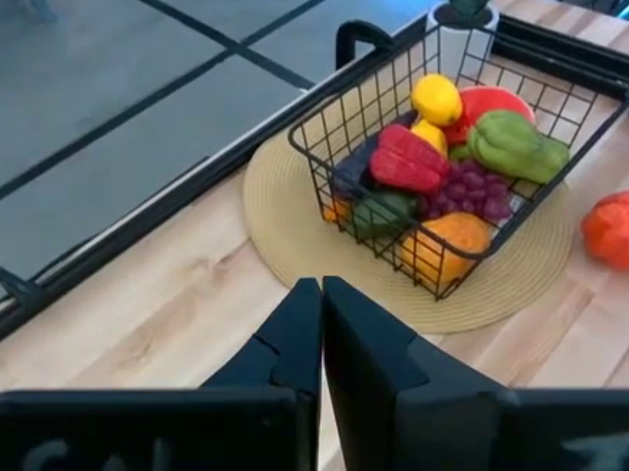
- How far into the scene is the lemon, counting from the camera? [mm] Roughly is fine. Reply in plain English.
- It's 526 millimetres away.
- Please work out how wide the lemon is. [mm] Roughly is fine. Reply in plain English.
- About 63 millimetres across.
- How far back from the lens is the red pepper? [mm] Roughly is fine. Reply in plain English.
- It's 460 millimetres away.
